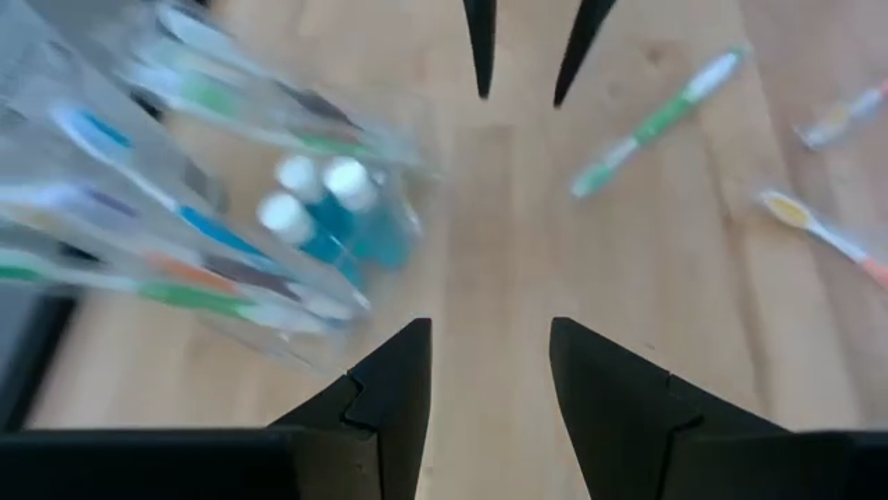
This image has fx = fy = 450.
(1) Could you work out how far sideways the hand must move to line up with the plastic-wrapped orange-handled toothbrush near (787, 209)? (Unit: meters) Tell me briefly.
Solution: 0.209 meters to the right, more or less.
(2) How far away does the plastic-wrapped orange-handled toothbrush near (787, 209) sit from the point where this was shot? (Unit: meters) Tell me briefly.
Solution: Looks like 0.288 meters.
